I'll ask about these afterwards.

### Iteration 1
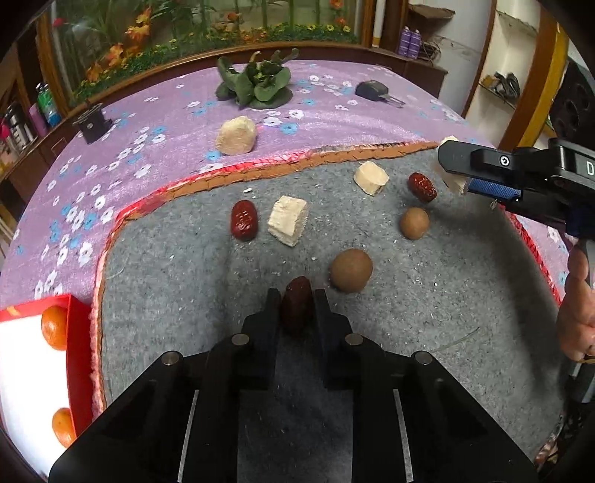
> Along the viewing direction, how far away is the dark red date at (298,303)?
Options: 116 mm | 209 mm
116 mm
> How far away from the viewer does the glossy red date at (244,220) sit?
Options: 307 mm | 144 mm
144 mm
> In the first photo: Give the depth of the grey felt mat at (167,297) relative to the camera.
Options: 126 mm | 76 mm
126 mm

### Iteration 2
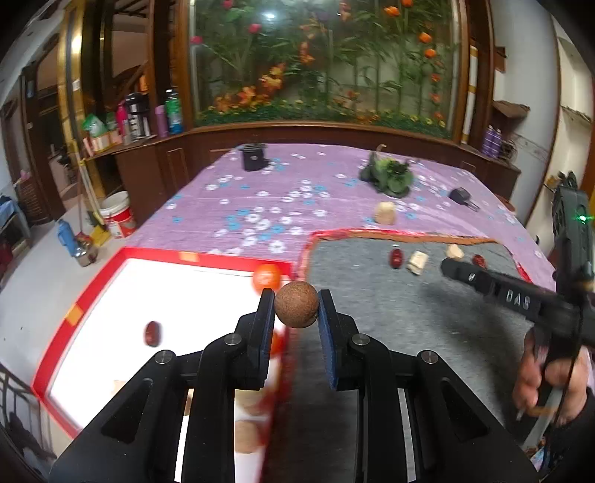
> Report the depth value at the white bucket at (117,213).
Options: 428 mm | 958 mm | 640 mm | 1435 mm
1435 mm
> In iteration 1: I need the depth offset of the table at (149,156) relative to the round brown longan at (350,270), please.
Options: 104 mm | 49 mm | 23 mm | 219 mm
104 mm
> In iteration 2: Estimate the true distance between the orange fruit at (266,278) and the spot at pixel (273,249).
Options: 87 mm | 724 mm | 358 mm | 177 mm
87 mm
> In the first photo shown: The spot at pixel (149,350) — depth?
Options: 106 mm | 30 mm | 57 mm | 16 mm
106 mm
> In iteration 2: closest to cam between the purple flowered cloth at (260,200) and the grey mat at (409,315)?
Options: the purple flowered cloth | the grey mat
the grey mat
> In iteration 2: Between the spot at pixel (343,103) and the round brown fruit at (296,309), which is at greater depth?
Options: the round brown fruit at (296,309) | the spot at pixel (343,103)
the spot at pixel (343,103)
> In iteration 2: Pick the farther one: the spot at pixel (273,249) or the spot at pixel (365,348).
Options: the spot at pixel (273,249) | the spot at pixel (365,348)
the spot at pixel (273,249)
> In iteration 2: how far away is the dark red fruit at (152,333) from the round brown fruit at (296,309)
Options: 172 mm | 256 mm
172 mm
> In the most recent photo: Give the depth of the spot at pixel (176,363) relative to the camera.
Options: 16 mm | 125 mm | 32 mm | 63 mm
63 mm
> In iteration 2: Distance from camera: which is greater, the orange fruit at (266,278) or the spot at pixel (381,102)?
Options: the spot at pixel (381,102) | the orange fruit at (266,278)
the spot at pixel (381,102)
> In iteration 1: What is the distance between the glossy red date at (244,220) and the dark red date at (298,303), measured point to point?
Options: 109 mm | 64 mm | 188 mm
64 mm
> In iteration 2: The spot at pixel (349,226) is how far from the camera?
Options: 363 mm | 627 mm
363 mm
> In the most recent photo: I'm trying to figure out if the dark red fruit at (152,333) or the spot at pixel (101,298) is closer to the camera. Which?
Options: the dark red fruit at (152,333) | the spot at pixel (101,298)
the dark red fruit at (152,333)
